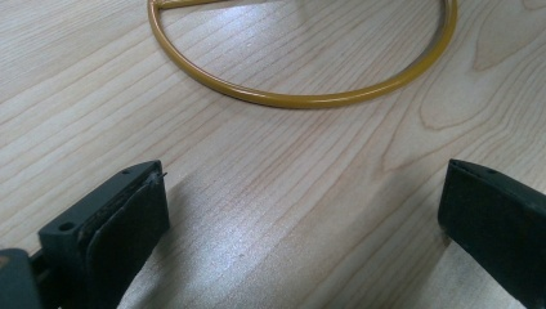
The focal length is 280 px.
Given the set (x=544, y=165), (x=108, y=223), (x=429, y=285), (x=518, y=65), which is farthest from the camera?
(x=518, y=65)

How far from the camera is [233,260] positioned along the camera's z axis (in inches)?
4.41

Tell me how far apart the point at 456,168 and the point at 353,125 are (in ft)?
0.195

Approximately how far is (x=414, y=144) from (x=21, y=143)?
18.9 cm

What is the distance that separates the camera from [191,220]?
119mm

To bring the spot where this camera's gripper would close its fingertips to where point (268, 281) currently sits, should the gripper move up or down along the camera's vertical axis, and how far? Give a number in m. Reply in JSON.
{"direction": "down", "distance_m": 0.042}

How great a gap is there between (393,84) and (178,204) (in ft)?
0.394

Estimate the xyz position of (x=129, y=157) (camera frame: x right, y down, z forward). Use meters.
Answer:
(-0.068, 0.001, 0.132)

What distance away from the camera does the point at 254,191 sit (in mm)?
124

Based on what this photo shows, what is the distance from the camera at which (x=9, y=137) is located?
0.135m

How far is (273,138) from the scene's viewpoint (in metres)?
0.135

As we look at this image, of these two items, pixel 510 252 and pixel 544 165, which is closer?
pixel 510 252

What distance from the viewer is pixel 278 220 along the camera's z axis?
0.388ft

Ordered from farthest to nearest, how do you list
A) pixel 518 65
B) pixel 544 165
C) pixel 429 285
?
pixel 518 65 → pixel 544 165 → pixel 429 285

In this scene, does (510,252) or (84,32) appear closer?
(510,252)

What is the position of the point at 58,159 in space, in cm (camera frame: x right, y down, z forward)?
(-10.1, 0.2, 13.0)

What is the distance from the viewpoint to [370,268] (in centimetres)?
11.0

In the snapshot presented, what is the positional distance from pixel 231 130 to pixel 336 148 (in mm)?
52

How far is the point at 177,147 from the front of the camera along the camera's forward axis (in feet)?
0.439

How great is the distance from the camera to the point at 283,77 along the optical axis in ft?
0.502

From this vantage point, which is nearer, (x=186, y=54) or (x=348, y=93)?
(x=348, y=93)

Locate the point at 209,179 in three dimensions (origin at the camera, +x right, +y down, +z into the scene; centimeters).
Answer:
(-2.9, 1.1, 12.7)

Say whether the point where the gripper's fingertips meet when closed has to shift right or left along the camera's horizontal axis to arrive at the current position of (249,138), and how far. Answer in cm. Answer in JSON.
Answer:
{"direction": "left", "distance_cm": 2.1}

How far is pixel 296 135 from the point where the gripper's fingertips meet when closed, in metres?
0.028

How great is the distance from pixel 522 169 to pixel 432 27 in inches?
3.76

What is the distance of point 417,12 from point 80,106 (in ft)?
0.672

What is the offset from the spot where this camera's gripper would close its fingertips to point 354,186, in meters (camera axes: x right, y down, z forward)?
(0.027, 0.007, 0.011)
